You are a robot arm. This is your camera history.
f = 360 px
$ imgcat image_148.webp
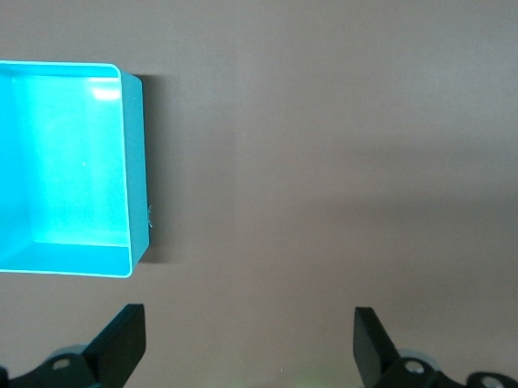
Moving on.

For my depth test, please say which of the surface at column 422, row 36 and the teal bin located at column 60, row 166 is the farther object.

The teal bin located at column 60, row 166

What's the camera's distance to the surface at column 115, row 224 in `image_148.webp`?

Roughly 661 mm

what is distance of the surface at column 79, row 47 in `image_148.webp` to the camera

Roughly 593 mm

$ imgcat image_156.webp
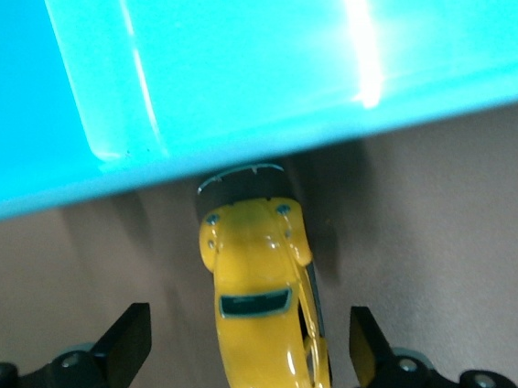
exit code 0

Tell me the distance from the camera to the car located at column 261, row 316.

Roughly 144 mm

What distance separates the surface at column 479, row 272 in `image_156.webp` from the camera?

Roughly 160 mm

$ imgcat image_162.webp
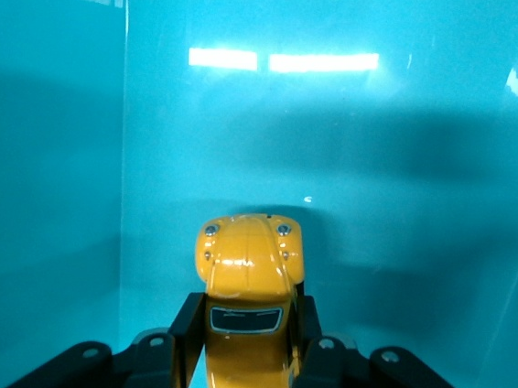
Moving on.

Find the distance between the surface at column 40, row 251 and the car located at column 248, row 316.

Roughly 103 mm

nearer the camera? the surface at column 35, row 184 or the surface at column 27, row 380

The surface at column 27, row 380

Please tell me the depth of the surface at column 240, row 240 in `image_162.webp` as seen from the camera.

Roughly 154 mm

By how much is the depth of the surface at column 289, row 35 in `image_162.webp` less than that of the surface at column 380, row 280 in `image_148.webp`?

473 mm

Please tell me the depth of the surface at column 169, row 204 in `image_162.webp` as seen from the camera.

Roughly 215 mm

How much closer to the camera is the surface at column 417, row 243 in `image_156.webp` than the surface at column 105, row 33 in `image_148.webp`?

422 mm

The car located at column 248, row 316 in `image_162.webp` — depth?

Roughly 143 mm

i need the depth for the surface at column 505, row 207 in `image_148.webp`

Roughly 605 mm

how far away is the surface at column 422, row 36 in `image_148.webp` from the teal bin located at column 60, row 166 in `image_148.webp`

Roughly 656 mm

